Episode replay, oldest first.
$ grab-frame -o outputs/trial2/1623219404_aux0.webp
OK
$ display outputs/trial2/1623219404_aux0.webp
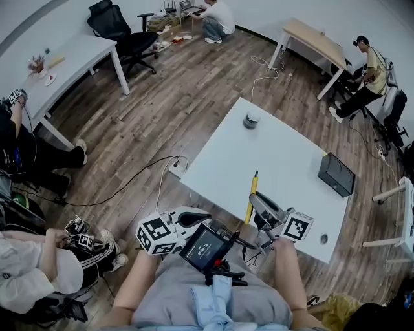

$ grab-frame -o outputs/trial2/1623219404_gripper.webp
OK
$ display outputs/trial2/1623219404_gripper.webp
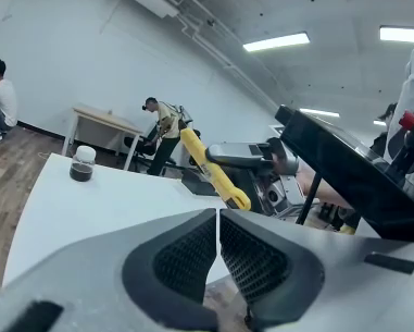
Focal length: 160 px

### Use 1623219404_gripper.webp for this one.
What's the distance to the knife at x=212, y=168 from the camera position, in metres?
0.22 meters

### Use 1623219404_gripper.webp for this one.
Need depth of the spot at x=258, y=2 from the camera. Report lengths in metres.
1.90 meters

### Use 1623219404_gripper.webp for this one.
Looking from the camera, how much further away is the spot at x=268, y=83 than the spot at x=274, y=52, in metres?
1.27 meters

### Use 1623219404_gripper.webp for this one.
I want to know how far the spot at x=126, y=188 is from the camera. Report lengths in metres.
0.58 meters

